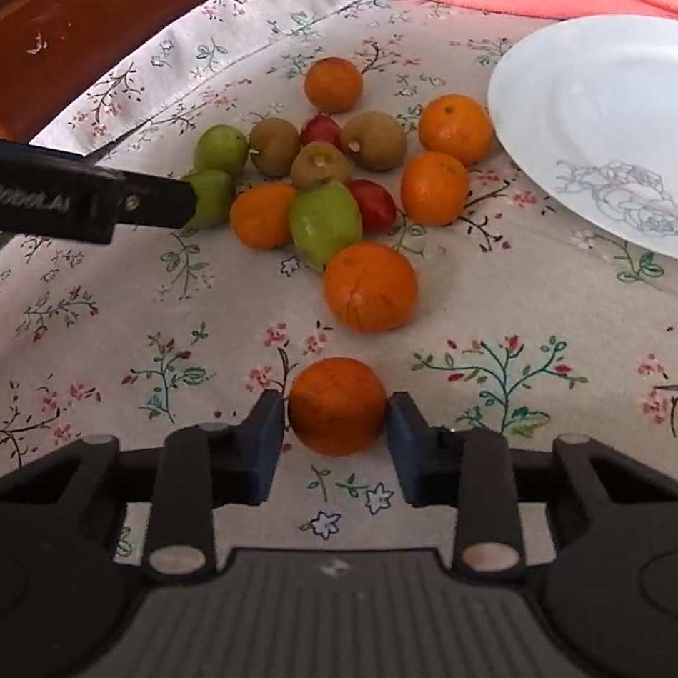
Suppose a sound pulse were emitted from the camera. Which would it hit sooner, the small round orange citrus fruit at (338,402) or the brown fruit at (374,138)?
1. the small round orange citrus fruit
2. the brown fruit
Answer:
1.
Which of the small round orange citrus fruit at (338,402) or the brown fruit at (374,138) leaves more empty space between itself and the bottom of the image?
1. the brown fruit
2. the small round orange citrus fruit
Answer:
1.
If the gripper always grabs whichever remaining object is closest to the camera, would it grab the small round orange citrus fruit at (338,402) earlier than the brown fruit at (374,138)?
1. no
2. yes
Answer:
2.
